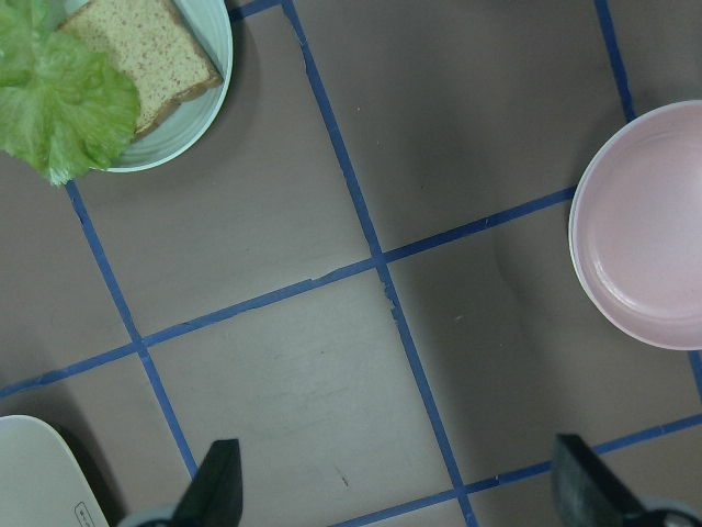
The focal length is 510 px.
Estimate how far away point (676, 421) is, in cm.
47.1
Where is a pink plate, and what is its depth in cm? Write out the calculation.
Position in the image: (634, 233)
Endpoints: (635, 120), (635, 337)
Apparent size = 337 - 120 = 217 px
Actual size ≈ 17.8 cm
Depth = focal length · actual size / apparent size = 510 · 17.8 / 217 = 41.8 cm
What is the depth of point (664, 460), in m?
0.477
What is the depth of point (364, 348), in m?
0.473
